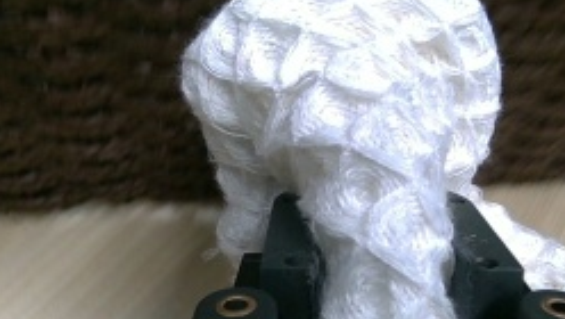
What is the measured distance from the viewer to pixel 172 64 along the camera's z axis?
0.447 feet

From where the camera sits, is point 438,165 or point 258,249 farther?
point 258,249

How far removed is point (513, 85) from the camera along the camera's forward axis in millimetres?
157

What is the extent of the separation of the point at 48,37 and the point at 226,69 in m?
0.06

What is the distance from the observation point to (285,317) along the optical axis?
7.5 cm

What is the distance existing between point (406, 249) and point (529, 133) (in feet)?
0.44

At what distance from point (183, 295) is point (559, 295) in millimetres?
137

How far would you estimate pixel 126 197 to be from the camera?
7.41 inches

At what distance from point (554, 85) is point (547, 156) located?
1.72 inches

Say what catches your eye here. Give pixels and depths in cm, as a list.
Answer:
- cloth (356, 126): 7.6 cm
- basket wall (14, 67): 13.3 cm

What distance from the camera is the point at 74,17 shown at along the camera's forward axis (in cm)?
12.2

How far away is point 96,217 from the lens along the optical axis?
19.4cm

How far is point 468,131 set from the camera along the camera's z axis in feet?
0.30

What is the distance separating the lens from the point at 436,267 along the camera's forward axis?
0.231 ft

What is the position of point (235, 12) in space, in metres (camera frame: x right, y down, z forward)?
(-0.007, -0.024, 0.084)

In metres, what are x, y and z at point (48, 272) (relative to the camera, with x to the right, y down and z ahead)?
(-0.083, 0.041, 0.181)

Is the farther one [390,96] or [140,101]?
[140,101]

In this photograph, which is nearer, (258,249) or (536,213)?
(258,249)
